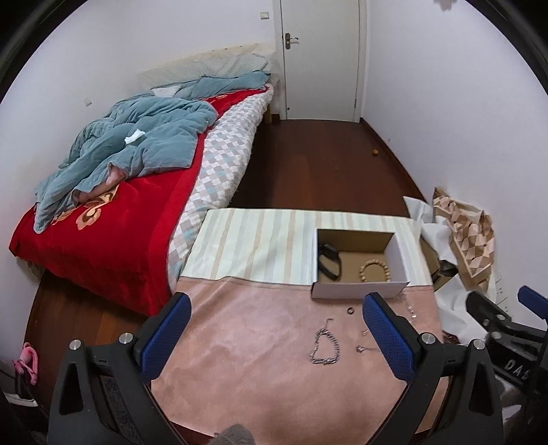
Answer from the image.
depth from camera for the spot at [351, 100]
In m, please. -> 1.909m
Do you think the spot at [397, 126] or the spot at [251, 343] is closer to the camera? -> the spot at [251, 343]
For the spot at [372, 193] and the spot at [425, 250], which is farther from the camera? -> the spot at [372, 193]
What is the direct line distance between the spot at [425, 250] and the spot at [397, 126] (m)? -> 1.143m
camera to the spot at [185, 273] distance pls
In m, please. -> 0.433m
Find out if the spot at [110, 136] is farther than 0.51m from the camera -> yes
